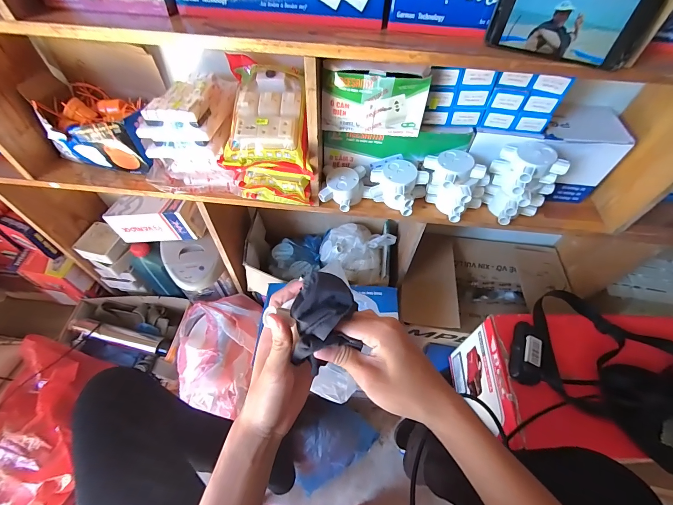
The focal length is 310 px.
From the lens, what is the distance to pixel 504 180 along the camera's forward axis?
0.593 meters

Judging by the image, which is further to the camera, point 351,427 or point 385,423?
point 385,423

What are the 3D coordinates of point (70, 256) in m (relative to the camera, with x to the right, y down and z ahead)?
(-0.804, 0.013, 0.925)

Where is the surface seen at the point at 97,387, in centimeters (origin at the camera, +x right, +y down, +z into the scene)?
(-43.3, 24.4, 55.6)

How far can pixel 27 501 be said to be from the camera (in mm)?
733

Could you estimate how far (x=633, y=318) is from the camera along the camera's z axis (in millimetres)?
615

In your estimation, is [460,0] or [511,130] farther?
[511,130]

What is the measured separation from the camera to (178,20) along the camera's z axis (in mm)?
449

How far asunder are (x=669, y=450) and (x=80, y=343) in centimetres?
137.8

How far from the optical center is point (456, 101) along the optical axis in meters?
0.525

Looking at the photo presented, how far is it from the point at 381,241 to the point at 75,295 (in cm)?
102.2

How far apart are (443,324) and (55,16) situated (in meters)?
0.932

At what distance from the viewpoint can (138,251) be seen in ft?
2.925

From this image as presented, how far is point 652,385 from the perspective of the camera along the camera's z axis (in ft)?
1.597

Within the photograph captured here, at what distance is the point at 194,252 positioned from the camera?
85.6 centimetres

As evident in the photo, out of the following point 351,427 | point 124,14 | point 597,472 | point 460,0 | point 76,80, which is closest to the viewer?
point 597,472

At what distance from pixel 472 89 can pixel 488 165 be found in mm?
147

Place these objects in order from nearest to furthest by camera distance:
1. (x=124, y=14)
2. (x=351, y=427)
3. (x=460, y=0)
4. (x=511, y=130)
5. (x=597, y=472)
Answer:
1. (x=597, y=472)
2. (x=460, y=0)
3. (x=124, y=14)
4. (x=511, y=130)
5. (x=351, y=427)

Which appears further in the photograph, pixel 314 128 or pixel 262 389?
pixel 314 128

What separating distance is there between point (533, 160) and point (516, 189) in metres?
0.054

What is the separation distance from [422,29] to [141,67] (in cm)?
55.1

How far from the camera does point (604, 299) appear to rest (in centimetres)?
78.3

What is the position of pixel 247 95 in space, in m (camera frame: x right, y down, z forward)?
(-0.157, -0.275, 0.539)
